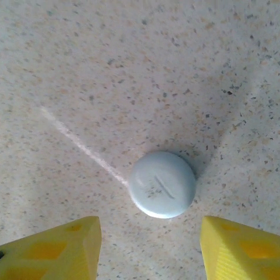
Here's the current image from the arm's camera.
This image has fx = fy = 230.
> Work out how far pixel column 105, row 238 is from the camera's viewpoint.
Looks like 8.2 in.
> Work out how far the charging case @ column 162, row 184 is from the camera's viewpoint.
Looks like 6.1 in.
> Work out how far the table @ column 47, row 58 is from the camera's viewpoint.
Looks like 7.4 in.
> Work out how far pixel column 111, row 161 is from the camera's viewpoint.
Looks like 7.4 in.
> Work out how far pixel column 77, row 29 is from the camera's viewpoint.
Looks like 6.8 in.
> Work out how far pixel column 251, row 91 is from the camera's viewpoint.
Looks like 5.6 in.
